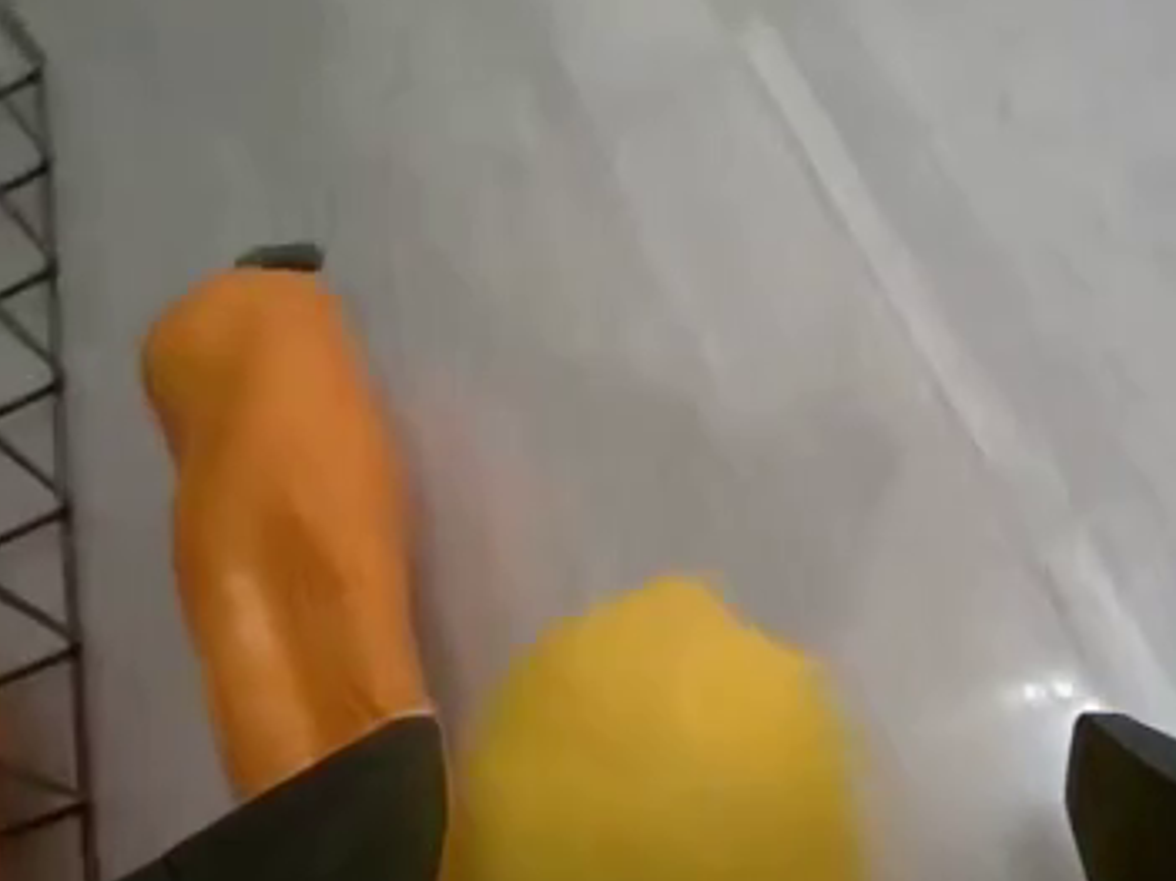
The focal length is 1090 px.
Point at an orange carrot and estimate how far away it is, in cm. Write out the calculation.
Position in the image: (286, 547)
Edge pixels: (174, 543), (406, 505)
Span in pixels = sqrt((406 - 174)^2 + (543 - 505)^2) = 235 px
Real span ≈ 3.4 cm
Depth = focal length * real span / span in pixels = 1090 * 3.4 / 235 = 15.8 cm
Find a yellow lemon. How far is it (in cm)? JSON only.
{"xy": [644, 862], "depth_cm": 11.0}
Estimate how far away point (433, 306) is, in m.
0.195
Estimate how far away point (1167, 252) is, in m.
0.161
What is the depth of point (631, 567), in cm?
16.9
